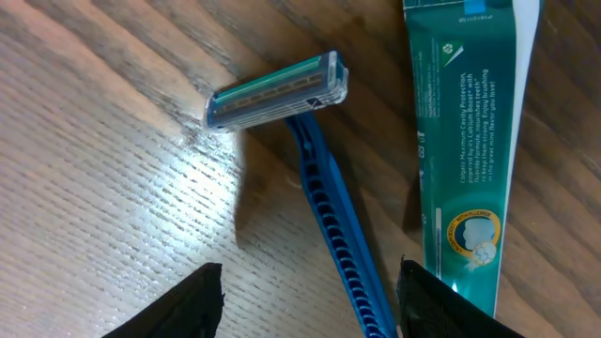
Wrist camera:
**Should I tell a person facing the camera to turn to their right from the green toothpaste tube at (466,141) to find the blue razor at (323,192)?**
Yes

**Reading across the image the way English is read, which one comes later, the blue razor at (323,192) or the green toothpaste tube at (466,141)?**
The green toothpaste tube

